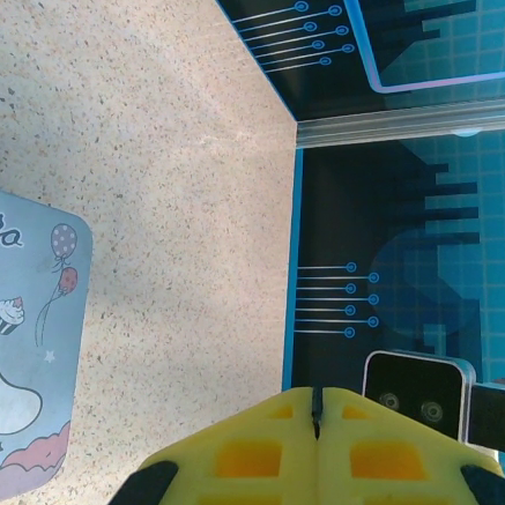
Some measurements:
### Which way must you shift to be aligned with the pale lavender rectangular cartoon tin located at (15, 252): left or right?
Left.

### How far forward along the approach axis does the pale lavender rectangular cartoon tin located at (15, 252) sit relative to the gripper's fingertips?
About 10.2 centimetres.

